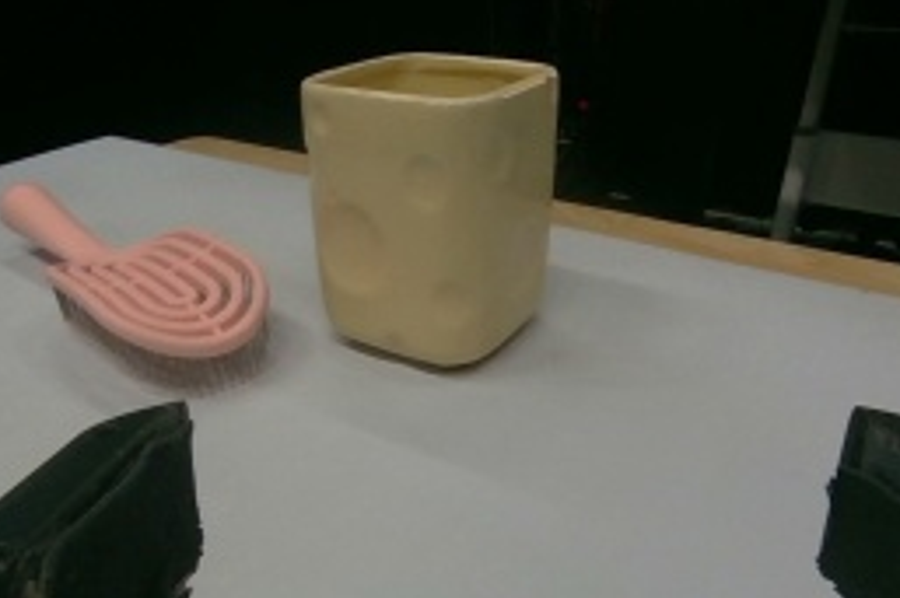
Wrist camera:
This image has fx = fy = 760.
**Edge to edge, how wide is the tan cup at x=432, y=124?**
Just about 9.5 cm.

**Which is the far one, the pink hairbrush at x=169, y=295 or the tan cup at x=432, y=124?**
The pink hairbrush is deeper.

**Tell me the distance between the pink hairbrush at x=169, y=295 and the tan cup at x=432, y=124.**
Roughly 13.5 cm in a straight line.

